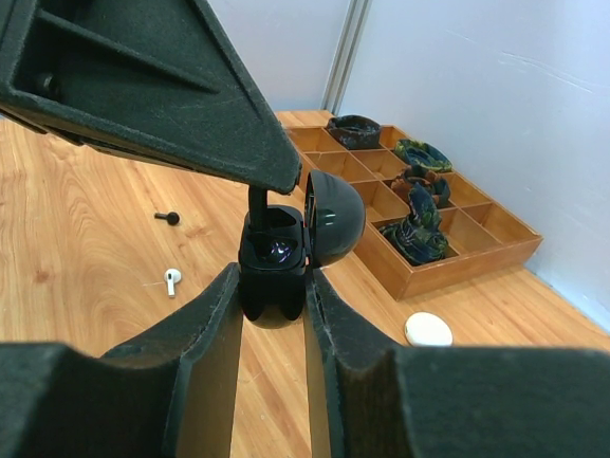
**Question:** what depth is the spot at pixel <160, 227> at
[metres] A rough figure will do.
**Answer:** 0.48 metres.

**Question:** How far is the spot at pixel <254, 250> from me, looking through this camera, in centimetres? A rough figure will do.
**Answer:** 13 centimetres.

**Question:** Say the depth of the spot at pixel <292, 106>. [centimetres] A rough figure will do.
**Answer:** 89 centimetres.

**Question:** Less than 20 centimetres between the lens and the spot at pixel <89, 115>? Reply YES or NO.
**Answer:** YES.

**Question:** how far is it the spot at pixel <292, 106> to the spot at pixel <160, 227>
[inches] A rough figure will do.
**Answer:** 20 inches.

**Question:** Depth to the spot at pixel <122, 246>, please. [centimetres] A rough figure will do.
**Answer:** 45 centimetres.

